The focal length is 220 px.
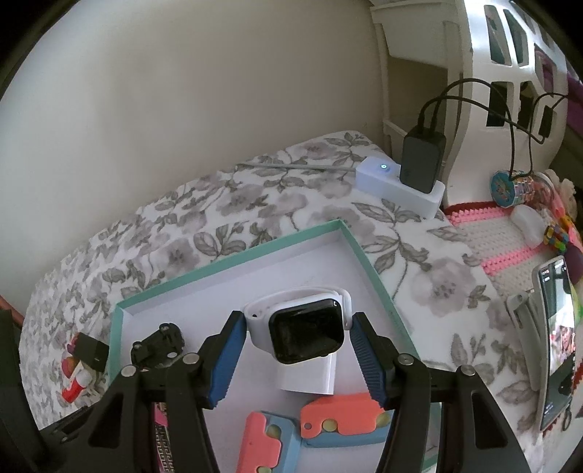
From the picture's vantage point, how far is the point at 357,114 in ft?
1.31

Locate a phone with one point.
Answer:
(554,338)

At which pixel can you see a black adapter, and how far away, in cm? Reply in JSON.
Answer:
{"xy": [419, 164], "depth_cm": 19.5}

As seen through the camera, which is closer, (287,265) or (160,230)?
(287,265)

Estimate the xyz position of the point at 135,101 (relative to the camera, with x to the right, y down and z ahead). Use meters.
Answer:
(-0.310, -0.300, 0.268)

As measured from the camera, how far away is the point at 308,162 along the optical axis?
344mm

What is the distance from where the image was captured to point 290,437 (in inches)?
4.68

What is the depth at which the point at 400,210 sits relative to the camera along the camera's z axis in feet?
0.81

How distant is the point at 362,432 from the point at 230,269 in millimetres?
189

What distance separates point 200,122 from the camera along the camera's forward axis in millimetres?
350

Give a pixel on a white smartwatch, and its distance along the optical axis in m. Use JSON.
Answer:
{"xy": [304, 329], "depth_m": 0.099}

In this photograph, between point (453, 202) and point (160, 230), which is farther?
point (160, 230)

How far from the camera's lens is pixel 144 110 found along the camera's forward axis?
290 millimetres

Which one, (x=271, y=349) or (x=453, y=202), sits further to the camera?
(x=453, y=202)

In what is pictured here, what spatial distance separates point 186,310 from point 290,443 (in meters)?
0.17

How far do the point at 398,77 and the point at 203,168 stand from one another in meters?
0.45

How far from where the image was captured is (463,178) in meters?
0.22

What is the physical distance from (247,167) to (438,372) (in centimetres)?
39.3

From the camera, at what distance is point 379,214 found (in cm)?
24.9

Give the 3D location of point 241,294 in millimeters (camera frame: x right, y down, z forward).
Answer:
(-54, 38, 219)
